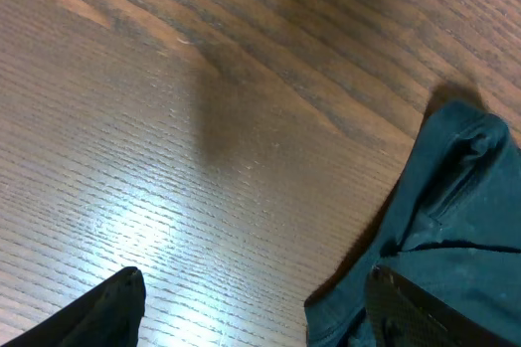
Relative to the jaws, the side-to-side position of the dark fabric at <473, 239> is 14.5 cm to the right.
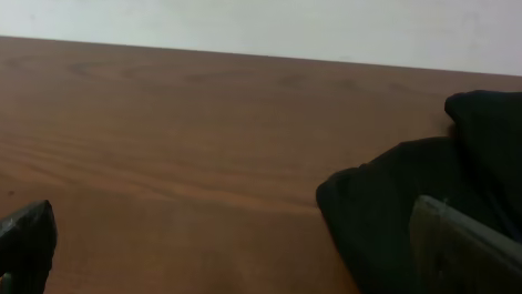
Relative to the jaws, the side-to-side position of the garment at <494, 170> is 24.4 cm to the right.
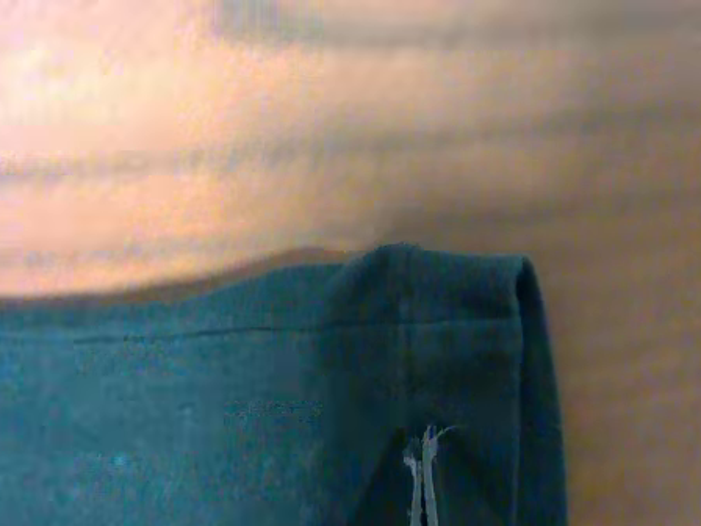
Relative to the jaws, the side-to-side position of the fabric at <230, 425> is 3.9 cm to the left.
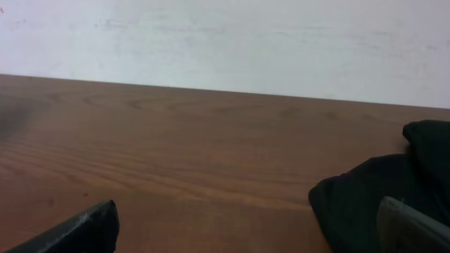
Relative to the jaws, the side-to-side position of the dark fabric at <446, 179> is 25.0 cm to the right.
